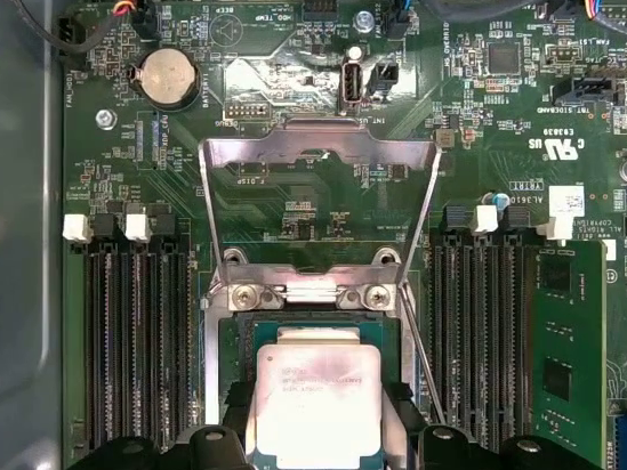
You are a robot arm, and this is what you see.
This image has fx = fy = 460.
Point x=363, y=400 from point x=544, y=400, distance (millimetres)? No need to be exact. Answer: Roughly 60mm.
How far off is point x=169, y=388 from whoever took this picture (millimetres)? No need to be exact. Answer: Roughly 161mm.
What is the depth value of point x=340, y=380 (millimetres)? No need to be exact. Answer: Roughly 156mm.
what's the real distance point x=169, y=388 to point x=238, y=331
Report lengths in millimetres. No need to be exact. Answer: Roughly 32mm.
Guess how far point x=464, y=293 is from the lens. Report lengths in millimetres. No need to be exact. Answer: Roughly 164mm.
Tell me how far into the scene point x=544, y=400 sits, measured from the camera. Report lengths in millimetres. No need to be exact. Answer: Roughly 155mm.
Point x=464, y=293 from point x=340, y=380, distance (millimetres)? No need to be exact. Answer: Roughly 53mm.
